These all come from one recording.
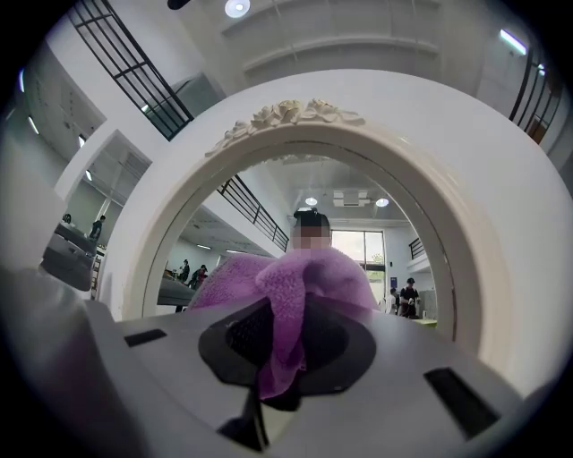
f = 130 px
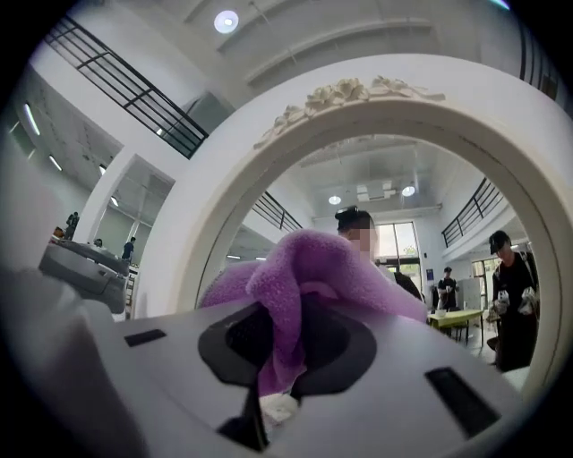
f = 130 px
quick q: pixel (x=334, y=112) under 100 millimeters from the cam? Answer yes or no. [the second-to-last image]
no
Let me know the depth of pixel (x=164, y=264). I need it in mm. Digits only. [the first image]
231
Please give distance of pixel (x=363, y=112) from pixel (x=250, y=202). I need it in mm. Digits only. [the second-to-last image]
3989
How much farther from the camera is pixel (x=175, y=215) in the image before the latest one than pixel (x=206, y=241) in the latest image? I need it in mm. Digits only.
39
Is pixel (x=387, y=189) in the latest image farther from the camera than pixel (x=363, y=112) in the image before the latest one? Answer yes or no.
yes
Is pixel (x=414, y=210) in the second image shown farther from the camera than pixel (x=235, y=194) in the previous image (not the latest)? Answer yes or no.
yes
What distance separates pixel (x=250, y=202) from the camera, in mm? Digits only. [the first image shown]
3897
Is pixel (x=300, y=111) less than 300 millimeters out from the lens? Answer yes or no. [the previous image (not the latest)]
yes
